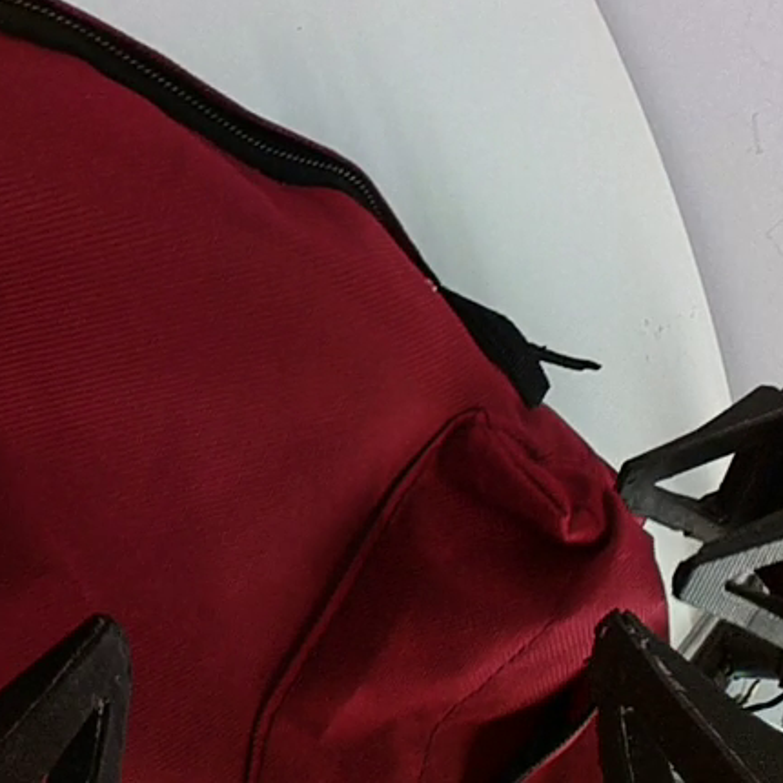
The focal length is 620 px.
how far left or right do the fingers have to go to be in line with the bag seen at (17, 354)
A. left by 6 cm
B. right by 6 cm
A.
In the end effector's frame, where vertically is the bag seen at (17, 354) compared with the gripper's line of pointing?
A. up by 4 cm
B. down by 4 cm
A.
